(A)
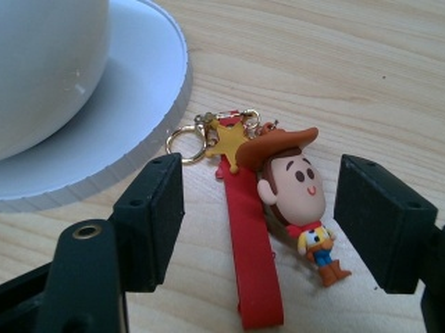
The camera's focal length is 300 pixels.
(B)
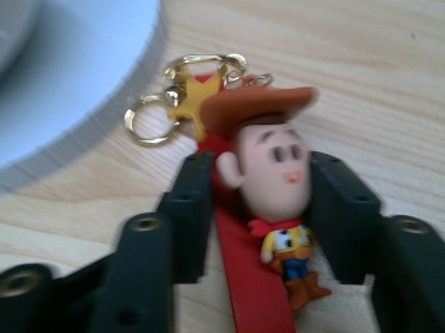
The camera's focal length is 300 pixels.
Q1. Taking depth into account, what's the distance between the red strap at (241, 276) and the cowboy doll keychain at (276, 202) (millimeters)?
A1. Around 22 millimeters

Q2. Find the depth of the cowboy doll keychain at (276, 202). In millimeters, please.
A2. Around 83 millimeters

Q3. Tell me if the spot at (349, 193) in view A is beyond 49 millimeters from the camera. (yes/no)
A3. Yes

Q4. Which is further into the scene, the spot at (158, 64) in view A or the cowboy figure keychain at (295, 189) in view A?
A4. The spot at (158, 64) in view A

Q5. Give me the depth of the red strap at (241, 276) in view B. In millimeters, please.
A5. Around 80 millimeters

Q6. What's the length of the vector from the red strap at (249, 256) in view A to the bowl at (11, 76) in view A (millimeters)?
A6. Around 108 millimeters

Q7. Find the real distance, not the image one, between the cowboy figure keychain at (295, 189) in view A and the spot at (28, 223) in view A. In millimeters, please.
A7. Around 130 millimeters

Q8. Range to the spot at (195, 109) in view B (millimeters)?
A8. Around 125 millimeters

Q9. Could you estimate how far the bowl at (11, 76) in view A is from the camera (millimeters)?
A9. Around 101 millimeters

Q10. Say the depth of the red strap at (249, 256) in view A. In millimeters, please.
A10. Around 127 millimeters

